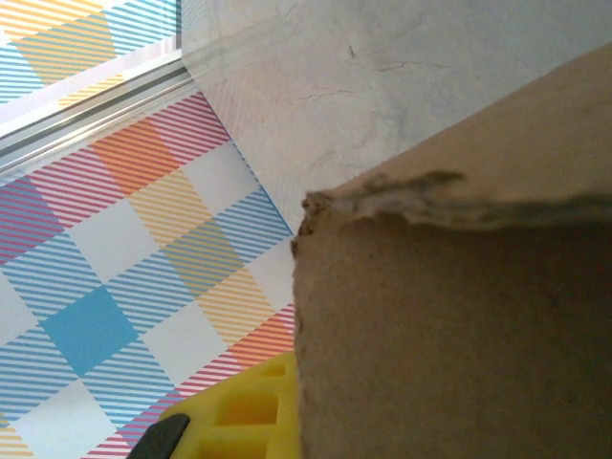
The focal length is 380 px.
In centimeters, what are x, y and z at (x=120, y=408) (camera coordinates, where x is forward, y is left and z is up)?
(50.0, 24.4, -23.9)

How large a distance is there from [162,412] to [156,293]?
0.164 m

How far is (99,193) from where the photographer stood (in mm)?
517

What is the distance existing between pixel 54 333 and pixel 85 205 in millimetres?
173

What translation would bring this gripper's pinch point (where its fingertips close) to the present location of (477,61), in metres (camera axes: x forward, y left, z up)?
(0.075, -0.078, 0.111)

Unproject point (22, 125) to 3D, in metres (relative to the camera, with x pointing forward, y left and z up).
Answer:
(0.467, 0.350, 0.132)

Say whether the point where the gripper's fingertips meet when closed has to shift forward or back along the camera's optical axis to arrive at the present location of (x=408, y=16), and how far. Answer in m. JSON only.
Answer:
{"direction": "forward", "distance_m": 0.091}

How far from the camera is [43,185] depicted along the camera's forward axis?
497 millimetres

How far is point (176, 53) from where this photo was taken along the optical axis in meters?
0.516

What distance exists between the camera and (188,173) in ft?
1.827

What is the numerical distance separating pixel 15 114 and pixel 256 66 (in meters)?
0.310

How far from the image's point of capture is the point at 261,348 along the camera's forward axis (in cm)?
56.4

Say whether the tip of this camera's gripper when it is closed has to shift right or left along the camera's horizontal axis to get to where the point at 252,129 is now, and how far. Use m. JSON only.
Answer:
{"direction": "left", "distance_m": 0.058}

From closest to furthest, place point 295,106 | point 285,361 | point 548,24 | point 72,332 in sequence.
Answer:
point 285,361 → point 548,24 → point 295,106 → point 72,332

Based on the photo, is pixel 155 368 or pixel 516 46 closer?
pixel 516 46

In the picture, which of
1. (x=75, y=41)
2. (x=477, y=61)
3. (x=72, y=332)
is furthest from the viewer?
(x=72, y=332)

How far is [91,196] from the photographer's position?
20.21 inches

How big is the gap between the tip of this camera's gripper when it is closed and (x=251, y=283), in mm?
485

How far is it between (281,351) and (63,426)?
0.299 metres

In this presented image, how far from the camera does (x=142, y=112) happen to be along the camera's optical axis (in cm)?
54.1

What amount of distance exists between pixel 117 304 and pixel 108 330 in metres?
0.036

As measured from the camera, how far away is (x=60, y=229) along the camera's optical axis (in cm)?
49.8

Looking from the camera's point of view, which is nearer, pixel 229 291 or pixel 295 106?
pixel 295 106

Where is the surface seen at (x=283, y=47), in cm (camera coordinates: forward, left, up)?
(29.0, 1.4, 14.2)

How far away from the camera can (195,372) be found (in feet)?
1.747

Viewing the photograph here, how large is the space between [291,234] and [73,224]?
1.006 feet

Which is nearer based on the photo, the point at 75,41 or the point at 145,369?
the point at 75,41
